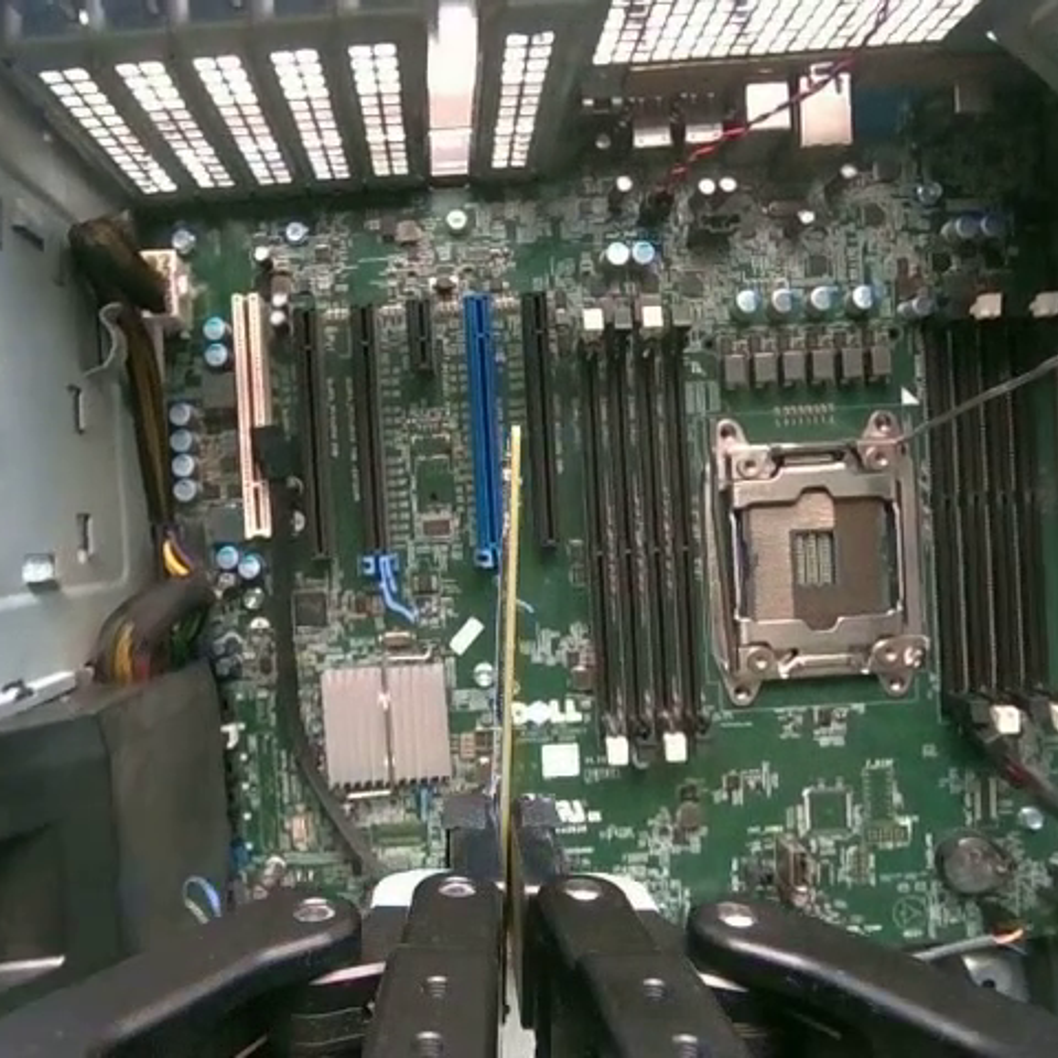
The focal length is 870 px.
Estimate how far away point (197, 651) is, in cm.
29.6
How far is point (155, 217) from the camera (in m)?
0.318
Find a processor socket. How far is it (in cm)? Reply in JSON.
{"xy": [812, 523], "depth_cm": 31.1}
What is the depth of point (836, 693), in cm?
31.5
